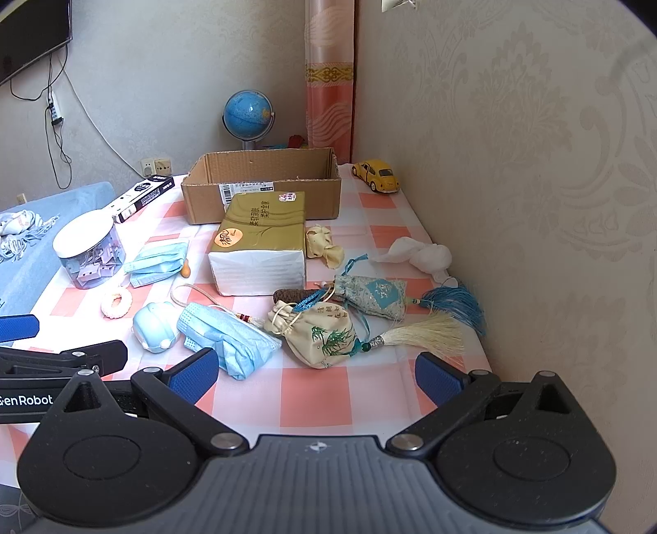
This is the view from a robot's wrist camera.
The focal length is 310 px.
To get the crumpled white tissue sharp after focusing on the yellow toy car, would the focus have to move farther out?
A) yes B) no
B) no
To keep the blue tassel in the shot while discarding one half, right or left, which half goes?
A) left B) right
A) left
Is more or less of the blue tassel found on the photo's right half than on its left half?
A) less B) more
B) more
If an ultrasonic sensor beside the lens pinged both, which echo would return first: the crumpled white tissue or the yellow toy car?
A) the yellow toy car B) the crumpled white tissue
B) the crumpled white tissue
